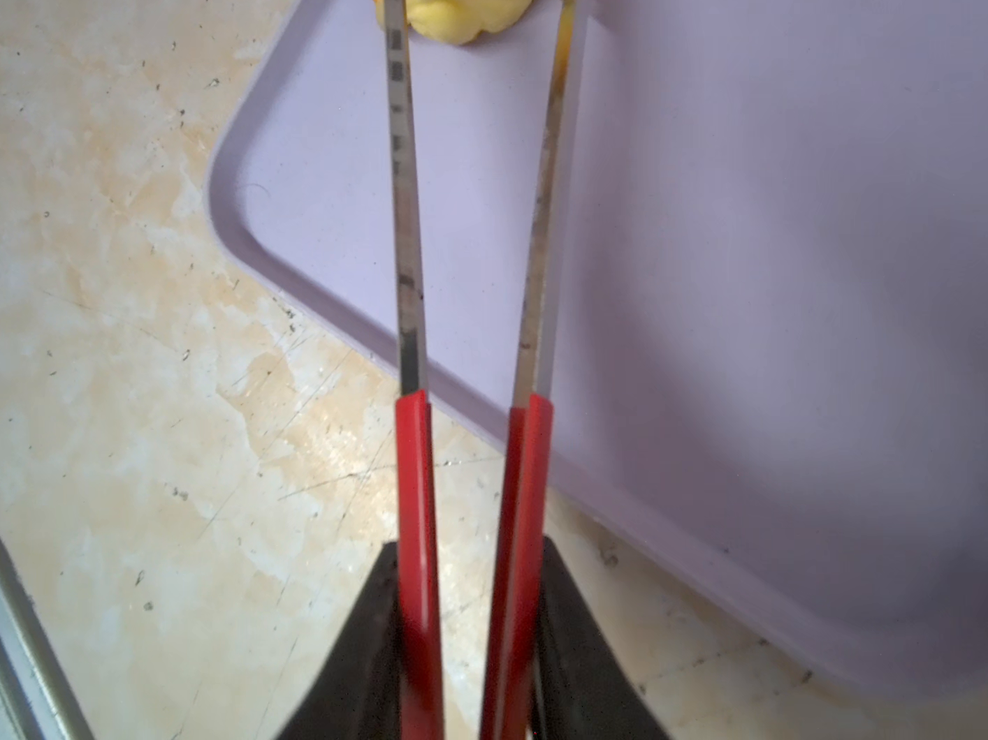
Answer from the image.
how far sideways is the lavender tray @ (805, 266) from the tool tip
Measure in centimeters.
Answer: Right 10.0 centimeters
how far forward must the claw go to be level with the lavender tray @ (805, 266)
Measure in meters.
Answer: Roughly 0.065 meters
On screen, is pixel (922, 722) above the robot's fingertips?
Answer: No
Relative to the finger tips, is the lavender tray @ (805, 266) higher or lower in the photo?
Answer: Higher
